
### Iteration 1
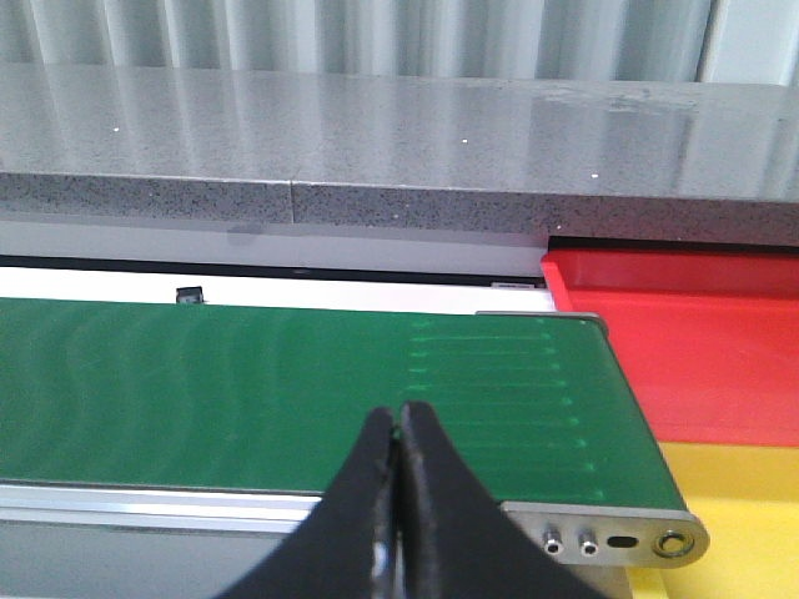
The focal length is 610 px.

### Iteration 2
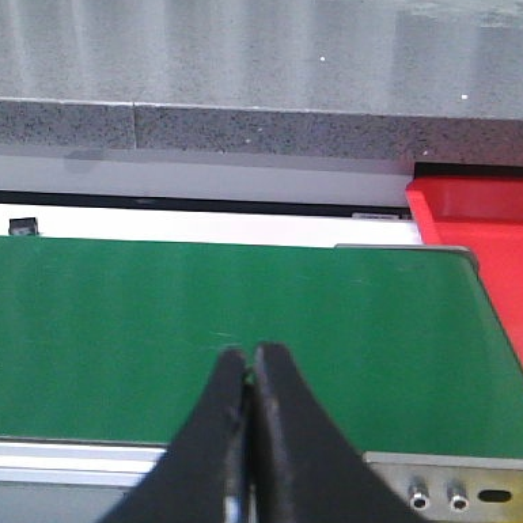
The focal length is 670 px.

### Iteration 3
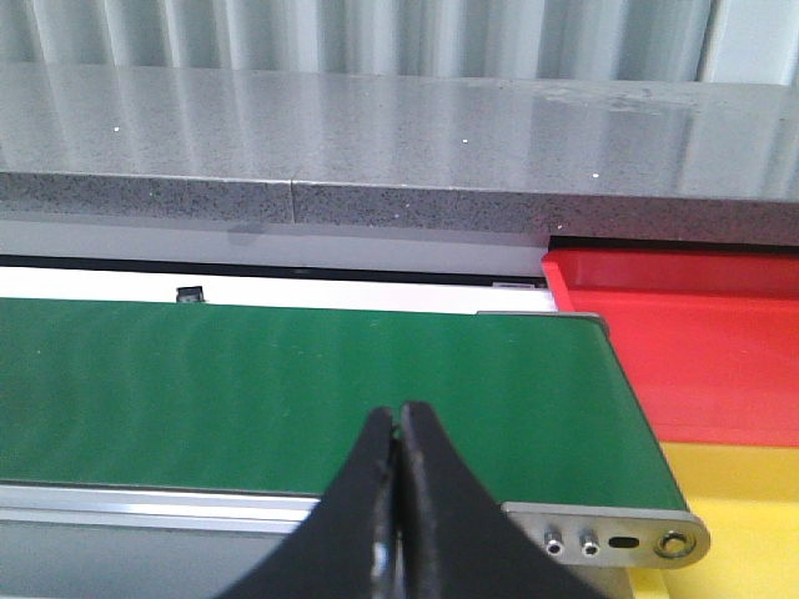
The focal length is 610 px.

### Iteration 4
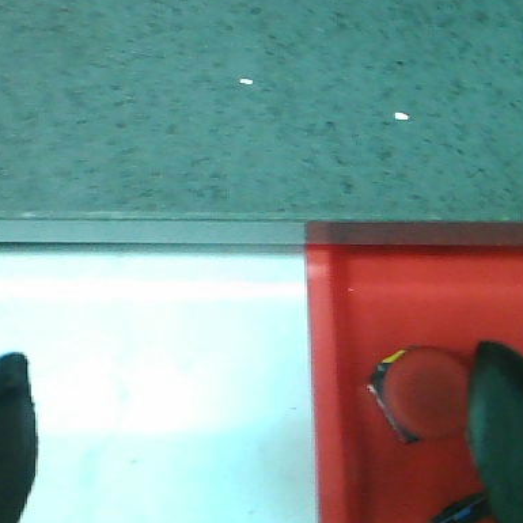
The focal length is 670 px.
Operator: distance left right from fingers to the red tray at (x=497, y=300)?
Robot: About 0.130 m right, I think.
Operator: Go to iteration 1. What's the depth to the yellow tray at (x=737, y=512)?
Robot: It's about 0.326 m away.
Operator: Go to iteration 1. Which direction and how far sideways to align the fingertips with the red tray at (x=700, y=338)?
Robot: 0.230 m right, more or less.
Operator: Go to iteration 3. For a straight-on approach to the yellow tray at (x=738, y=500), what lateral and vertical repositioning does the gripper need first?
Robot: You'd go 0.179 m right and 0.153 m down.
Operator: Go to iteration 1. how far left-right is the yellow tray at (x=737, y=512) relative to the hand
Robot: That's 0.176 m right.
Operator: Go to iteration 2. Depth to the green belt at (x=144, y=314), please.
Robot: Roughly 0.320 m.
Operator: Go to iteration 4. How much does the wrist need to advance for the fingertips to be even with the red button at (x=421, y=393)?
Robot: Around 0.139 m forward.
